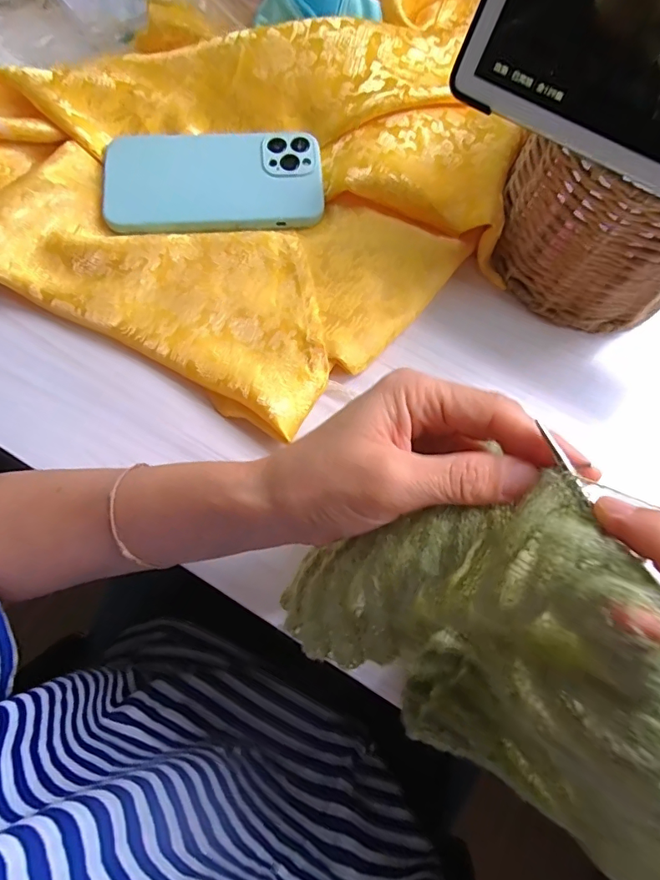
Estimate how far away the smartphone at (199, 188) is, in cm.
35.9
